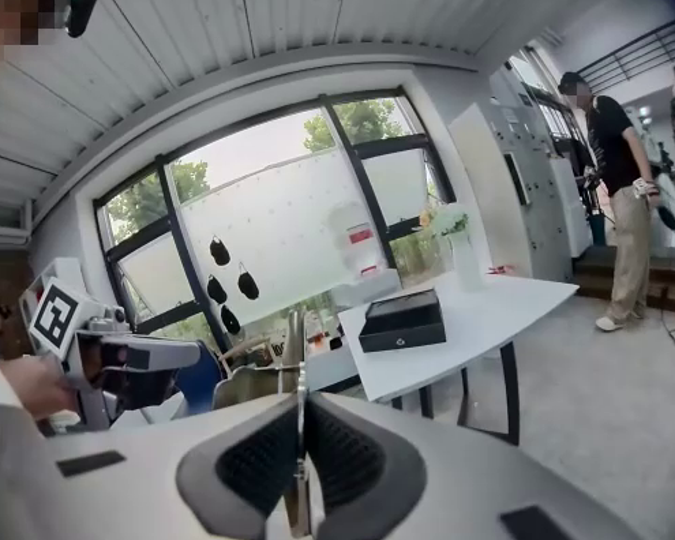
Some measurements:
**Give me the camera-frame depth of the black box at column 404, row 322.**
~0.65 m

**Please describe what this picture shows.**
The picture shows a bright indoor room with large windows, a white table bearing a black box and a vase of flowers, and a person in a black shirt and beige trousers standing on the right.

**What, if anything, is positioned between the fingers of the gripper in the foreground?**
A thin, upright, beige-coloured piece of material is between the gripper's fingers.

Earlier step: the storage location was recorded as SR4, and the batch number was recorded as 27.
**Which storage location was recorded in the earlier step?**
The recorded storage location was SR4.

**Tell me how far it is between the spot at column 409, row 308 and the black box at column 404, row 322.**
~0.05 m

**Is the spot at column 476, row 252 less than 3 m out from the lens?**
yes

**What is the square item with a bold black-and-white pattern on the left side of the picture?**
A fiducial marker

